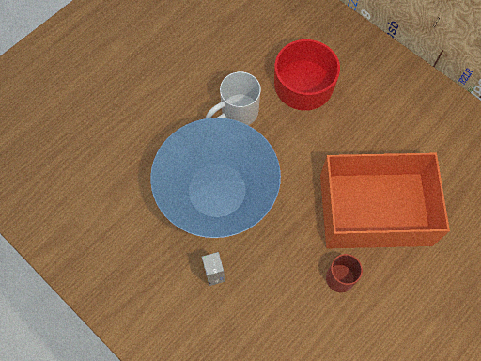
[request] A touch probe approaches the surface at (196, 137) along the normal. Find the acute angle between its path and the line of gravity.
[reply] approximately 51°
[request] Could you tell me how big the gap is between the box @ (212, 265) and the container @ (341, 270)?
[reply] approximately 17.3 centimeters
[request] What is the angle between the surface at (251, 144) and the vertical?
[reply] approximately 39°
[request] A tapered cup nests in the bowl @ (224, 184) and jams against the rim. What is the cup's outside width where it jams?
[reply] approximately 21.9 centimeters
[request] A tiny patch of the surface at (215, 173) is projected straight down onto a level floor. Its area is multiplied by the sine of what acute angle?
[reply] approximately 90°
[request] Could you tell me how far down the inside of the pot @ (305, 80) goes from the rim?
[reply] approximately 6.1 centimeters
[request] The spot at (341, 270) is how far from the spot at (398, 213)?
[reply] approximately 15.1 centimeters
